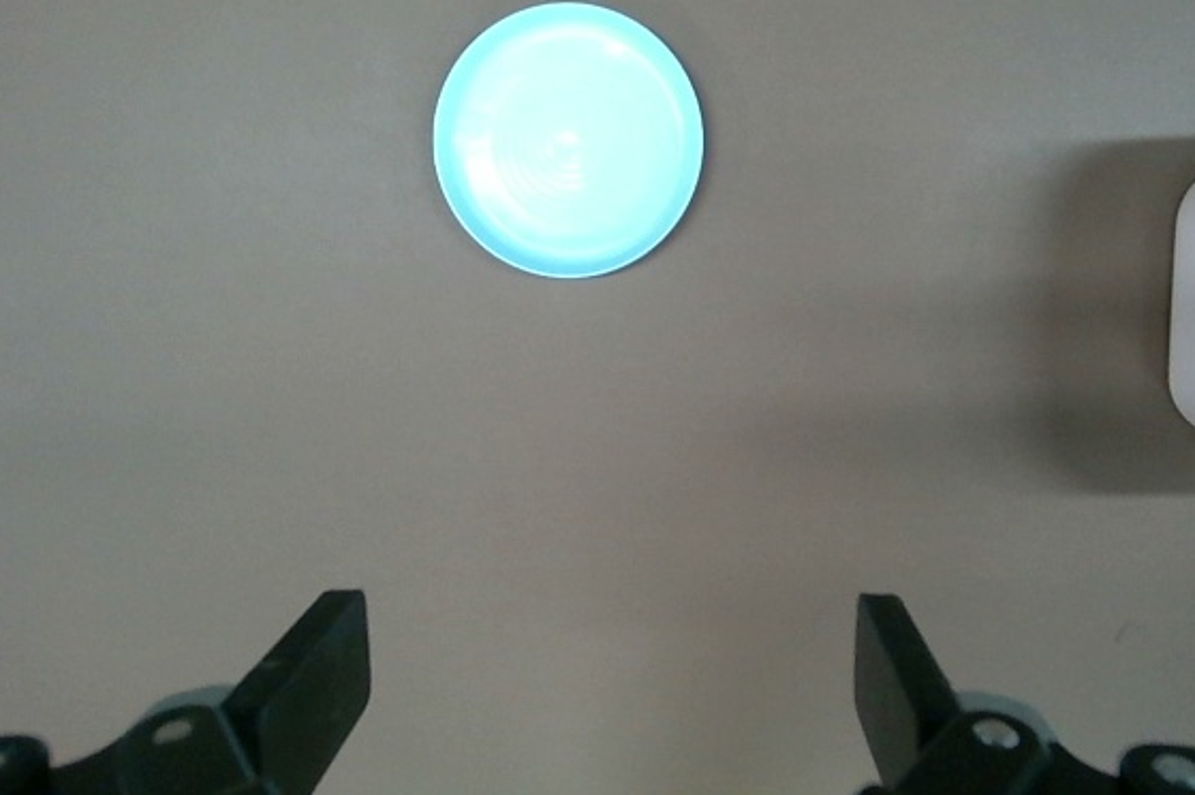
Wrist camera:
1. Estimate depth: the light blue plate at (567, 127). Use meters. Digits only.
0.578
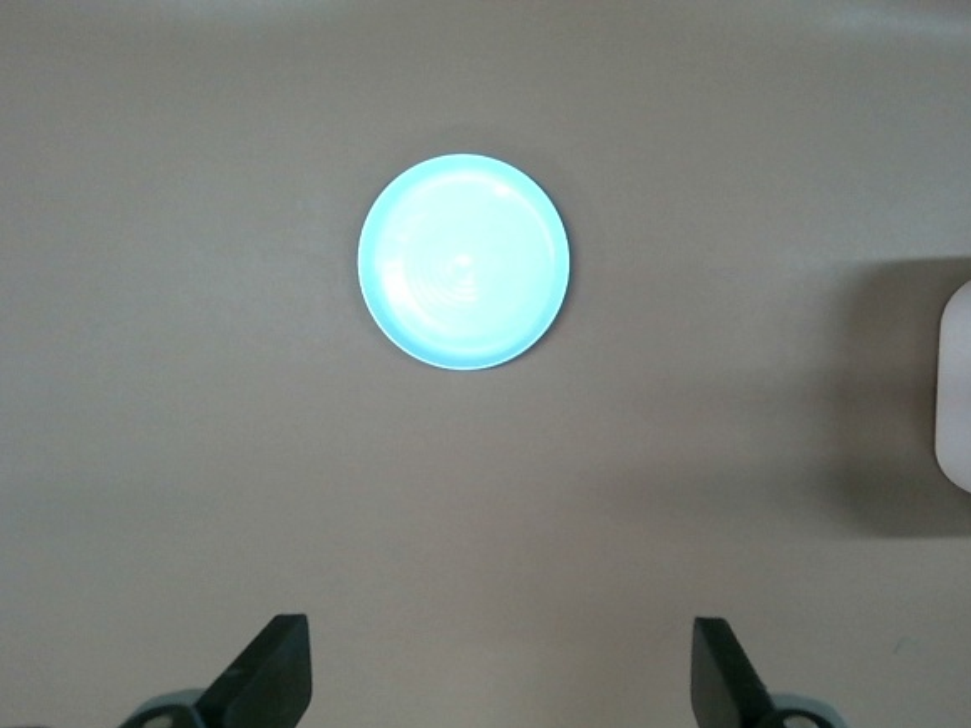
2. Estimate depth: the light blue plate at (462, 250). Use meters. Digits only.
0.578
